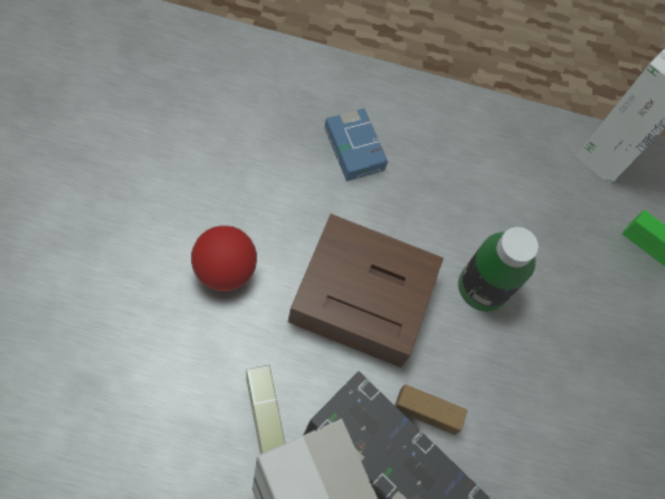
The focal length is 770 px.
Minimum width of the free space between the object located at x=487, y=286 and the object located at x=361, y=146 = 122 millimeters
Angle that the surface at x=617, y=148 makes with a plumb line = 0°
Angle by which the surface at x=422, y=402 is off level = 0°
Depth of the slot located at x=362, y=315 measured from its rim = 6 millimeters
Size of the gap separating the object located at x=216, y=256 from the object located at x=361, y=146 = 118 millimeters
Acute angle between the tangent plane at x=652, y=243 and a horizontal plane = 89°
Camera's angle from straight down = 24°
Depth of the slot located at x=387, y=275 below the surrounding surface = 9 millimeters
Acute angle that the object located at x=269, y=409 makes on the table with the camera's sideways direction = 77°
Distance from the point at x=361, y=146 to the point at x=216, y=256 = 188 millimeters
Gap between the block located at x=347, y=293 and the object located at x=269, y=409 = 49 millimeters
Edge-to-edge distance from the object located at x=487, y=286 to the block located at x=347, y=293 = 23 millimeters
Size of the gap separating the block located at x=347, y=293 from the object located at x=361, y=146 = 56 millimeters
